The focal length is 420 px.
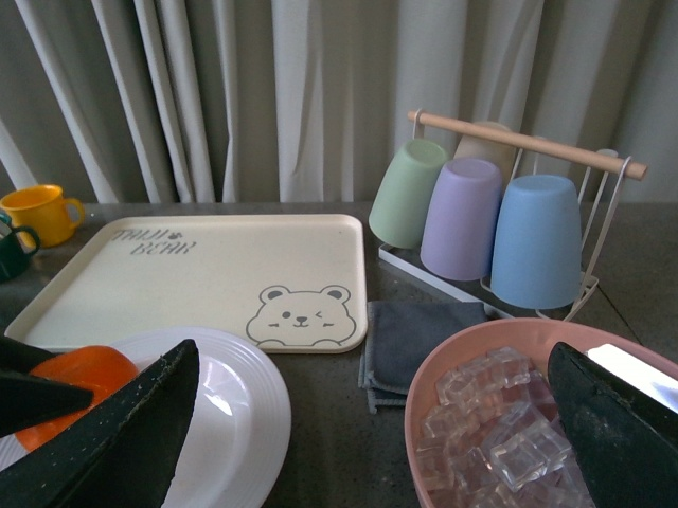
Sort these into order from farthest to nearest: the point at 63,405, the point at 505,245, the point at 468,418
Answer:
the point at 505,245 > the point at 468,418 > the point at 63,405

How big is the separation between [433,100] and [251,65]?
0.26 metres

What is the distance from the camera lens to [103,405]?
7.5 centimetres

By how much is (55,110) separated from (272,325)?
51.6 centimetres

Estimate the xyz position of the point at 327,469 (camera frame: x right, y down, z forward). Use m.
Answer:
(-0.009, 0.158, 0.315)

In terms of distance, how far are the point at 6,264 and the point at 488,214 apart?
1.887ft

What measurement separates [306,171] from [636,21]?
48.3 cm

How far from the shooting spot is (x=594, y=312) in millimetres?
458

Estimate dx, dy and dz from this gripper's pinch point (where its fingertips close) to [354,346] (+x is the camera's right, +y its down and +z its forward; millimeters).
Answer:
(7, 64, 315)

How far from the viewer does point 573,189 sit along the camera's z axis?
346 mm

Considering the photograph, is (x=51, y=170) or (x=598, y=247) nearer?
(x=598, y=247)

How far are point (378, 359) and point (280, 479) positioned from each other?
5.35 inches

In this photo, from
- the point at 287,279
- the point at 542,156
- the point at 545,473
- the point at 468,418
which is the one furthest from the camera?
the point at 287,279

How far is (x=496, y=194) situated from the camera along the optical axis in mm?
379

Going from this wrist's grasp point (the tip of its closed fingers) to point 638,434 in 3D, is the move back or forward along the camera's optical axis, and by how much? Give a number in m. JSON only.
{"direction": "back", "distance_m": 0.027}

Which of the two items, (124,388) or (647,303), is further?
(647,303)

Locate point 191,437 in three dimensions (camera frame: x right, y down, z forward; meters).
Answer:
(-0.118, 0.143, 0.335)

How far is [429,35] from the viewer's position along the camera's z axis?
1.740ft

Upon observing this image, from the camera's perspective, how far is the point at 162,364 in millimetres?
87

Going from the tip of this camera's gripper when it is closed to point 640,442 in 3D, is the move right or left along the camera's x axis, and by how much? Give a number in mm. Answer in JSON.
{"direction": "right", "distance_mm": 45}

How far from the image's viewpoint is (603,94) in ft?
1.94

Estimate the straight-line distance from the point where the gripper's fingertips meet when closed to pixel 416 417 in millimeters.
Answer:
190

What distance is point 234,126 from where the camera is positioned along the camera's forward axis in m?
0.62

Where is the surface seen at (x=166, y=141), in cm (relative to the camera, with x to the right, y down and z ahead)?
(-27.1, -18.6, 66.0)

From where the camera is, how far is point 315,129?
2.029 feet

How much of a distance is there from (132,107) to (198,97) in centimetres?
9.7

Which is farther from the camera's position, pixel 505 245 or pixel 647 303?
pixel 647 303
